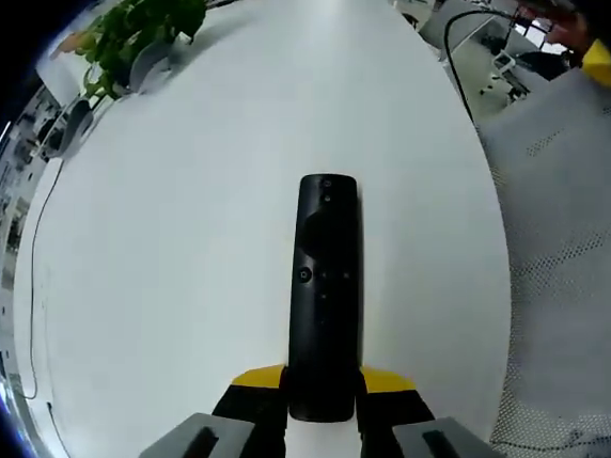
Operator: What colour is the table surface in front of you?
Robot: The table surface is white.
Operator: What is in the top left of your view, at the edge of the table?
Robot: A leafy green plant.
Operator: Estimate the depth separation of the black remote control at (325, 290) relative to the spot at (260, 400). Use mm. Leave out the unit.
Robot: 45
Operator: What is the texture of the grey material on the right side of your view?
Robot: It has a mesh-like texture with lots of tiny holes.
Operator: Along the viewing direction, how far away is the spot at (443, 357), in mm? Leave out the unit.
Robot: 105
